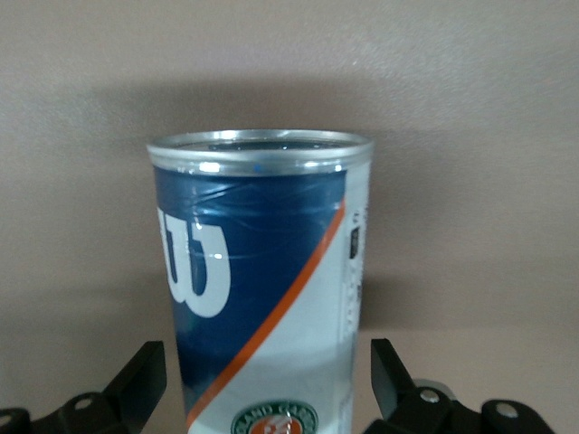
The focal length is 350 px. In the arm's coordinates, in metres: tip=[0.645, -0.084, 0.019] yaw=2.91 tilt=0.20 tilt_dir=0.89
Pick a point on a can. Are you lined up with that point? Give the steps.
Can: at (262, 210)
Going straight down, the gripper lands at: (274, 318)
Offset right in the picture ≈ 0.008 m (measured in the arm's xy plane; from this camera angle, the point appears left of the landing spot)
Offset up in the picture ≈ 0.079 m
Picture right, in the arm's axes = (cos(yaw), sin(yaw)) = (cos(2.91), sin(2.91)) = (-0.973, 0.230)
Picture up, in the arm's axes = (-sin(yaw), cos(yaw)) = (-0.230, -0.973)
Move = offset right · picture right + offset up · picture up = 0.008 · (-0.973, 0.230) + 0.079 · (-0.230, -0.973) = (-0.026, -0.075) m
Target = tip + move = (0.645, -0.084) + (-0.026, -0.075) = (0.619, -0.159) m
Distance to move = √((-0.026)² + (-0.075)²) = 0.079 m
Lined up (within 0.02 m)? 0.079 ≥ 0.02, so no
